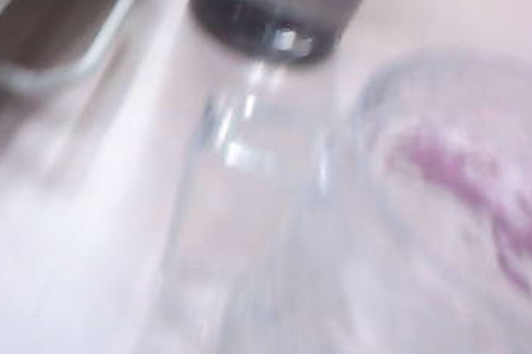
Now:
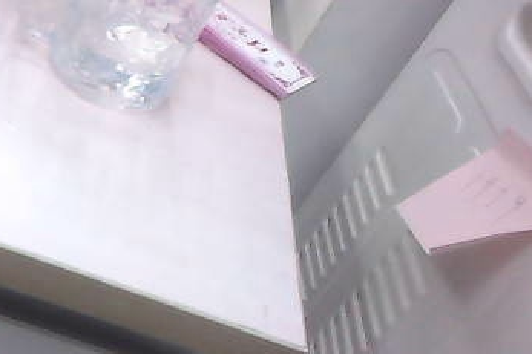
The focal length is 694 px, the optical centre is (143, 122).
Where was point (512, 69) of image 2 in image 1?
out of view
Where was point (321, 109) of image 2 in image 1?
out of view
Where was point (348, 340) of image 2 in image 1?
out of view
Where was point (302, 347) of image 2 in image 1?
out of view
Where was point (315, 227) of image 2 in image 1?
out of view
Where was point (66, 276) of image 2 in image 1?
out of view
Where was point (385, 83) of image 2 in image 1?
out of view
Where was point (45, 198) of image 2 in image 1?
out of view
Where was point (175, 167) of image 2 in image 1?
out of view
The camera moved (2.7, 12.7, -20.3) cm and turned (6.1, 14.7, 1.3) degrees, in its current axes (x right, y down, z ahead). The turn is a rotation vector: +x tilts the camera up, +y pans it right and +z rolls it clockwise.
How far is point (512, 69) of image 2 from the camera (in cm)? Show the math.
Match in image 1: out of view, so can't triangulate
Depth by eye ≈ 40.0 cm
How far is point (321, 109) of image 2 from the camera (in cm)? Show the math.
Match in image 1: out of view, so can't triangulate
Depth by eye ≈ 58.6 cm
